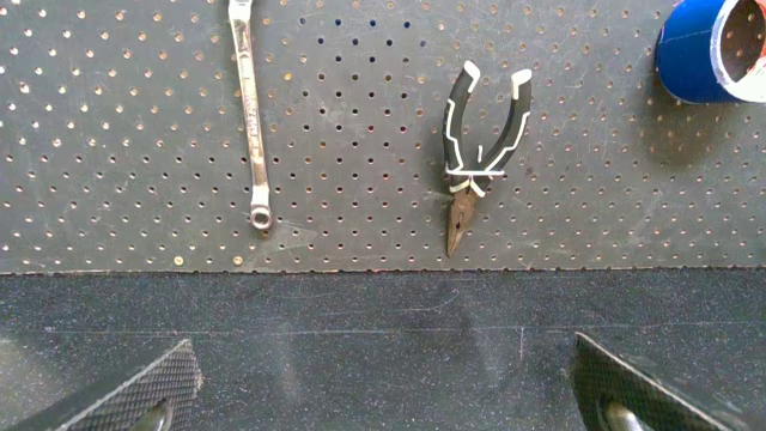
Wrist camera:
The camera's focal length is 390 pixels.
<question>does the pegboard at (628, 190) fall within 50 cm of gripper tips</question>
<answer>Yes</answer>
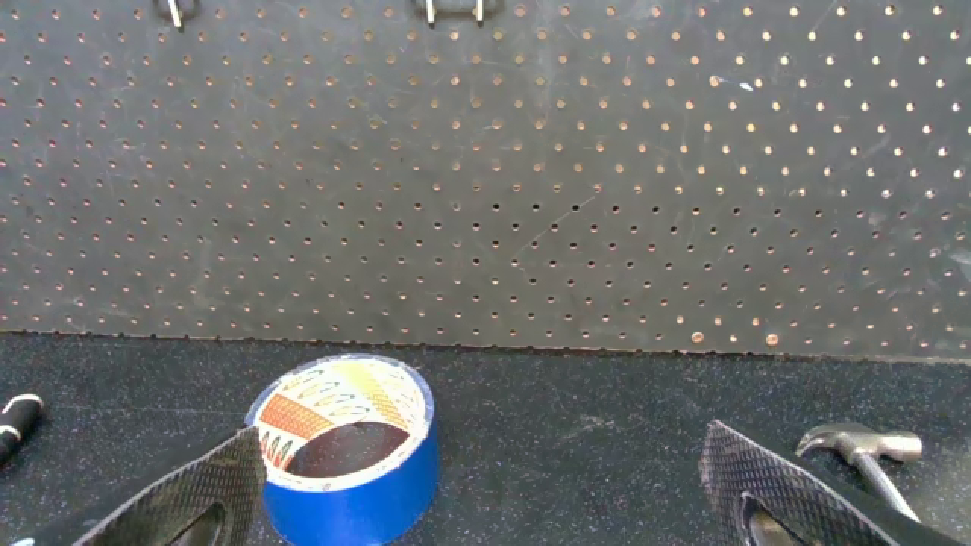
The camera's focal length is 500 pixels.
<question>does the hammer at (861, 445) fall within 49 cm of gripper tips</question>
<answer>Yes</answer>
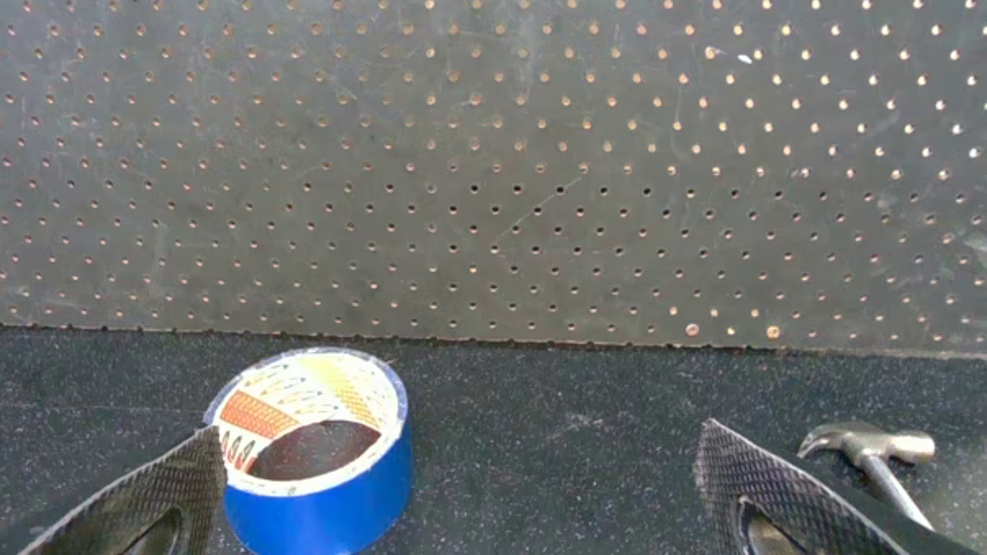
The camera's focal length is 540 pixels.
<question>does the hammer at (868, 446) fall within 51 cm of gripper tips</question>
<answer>Yes</answer>
